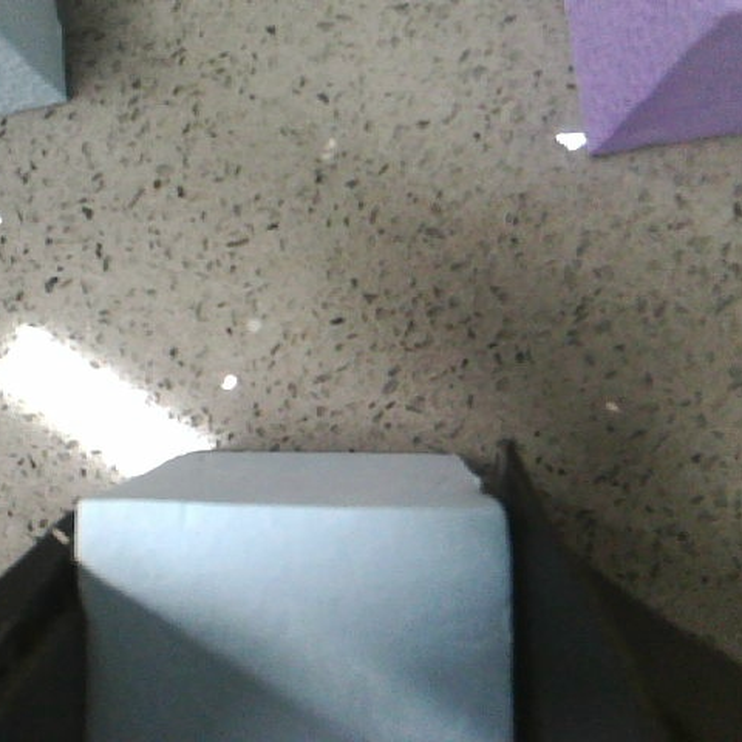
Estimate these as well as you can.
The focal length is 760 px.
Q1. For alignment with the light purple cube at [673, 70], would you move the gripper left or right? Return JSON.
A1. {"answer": "right"}

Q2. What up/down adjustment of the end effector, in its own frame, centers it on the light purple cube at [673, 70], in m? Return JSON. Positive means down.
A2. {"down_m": -0.070}

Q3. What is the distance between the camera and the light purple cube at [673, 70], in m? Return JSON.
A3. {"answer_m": 0.119}

